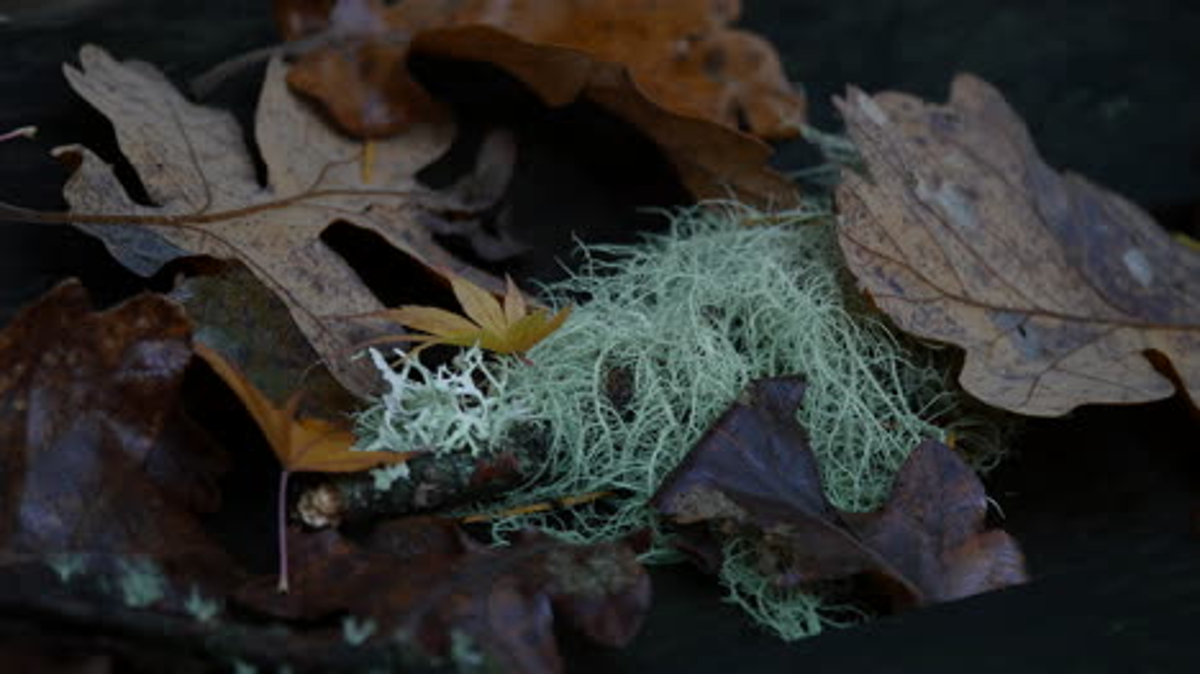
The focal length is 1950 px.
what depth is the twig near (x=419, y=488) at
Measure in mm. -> 371 mm
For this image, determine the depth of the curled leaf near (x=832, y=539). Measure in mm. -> 360 mm
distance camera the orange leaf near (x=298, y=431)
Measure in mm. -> 352 mm
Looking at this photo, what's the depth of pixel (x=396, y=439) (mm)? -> 371 mm
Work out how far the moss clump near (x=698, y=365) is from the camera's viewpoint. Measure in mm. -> 396 mm
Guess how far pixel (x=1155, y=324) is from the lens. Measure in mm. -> 441 mm
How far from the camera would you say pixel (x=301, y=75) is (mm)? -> 452 mm
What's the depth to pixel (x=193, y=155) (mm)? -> 424 mm
